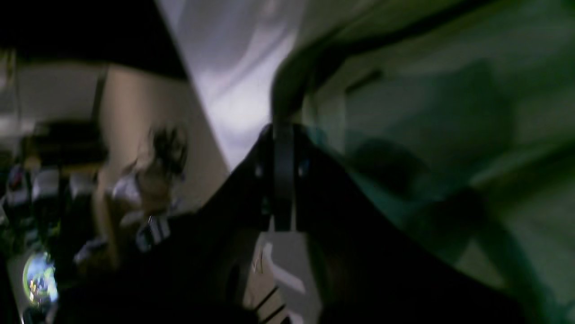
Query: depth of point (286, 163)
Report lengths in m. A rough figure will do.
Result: 0.09 m
